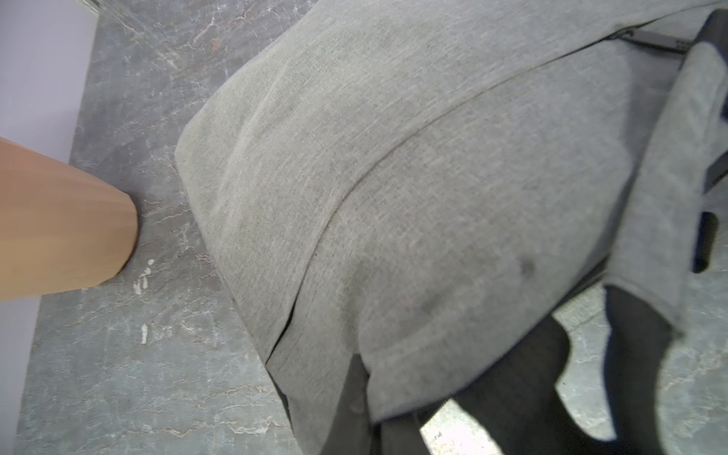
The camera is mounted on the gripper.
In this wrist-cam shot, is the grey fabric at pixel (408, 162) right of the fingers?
yes
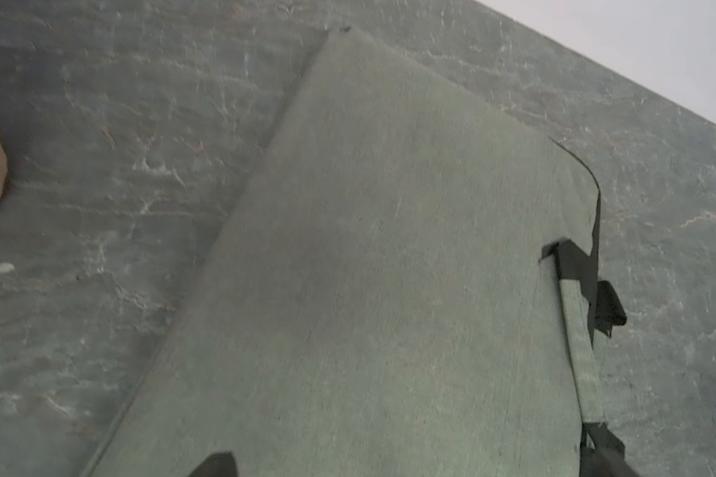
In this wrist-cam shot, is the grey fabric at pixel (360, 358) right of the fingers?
no
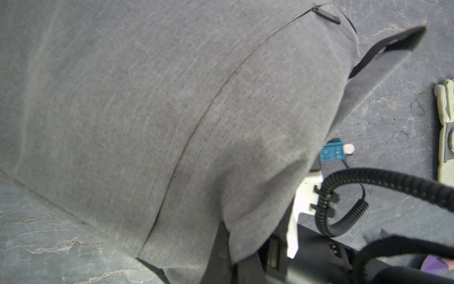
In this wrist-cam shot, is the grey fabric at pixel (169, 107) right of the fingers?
no
